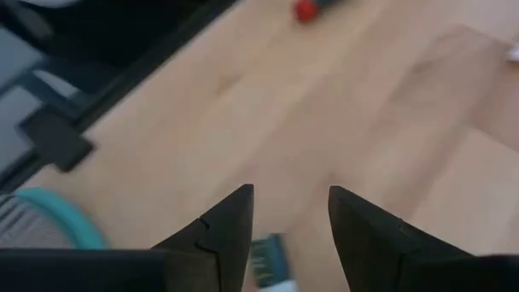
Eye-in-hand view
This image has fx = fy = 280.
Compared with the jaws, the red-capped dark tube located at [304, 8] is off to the right.
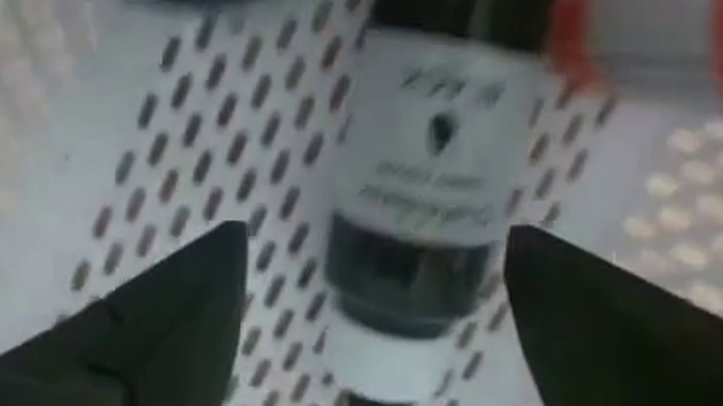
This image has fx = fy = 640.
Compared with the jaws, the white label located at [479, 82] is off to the right.
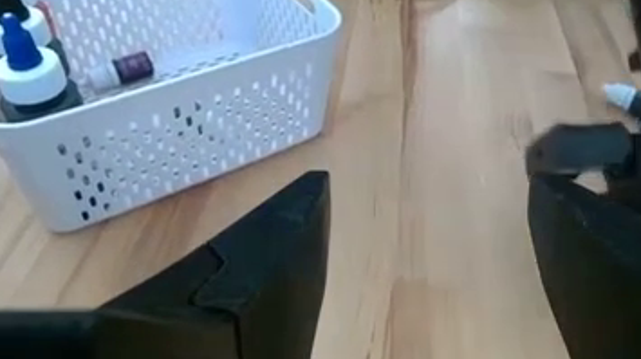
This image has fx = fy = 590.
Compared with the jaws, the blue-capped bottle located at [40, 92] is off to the left.
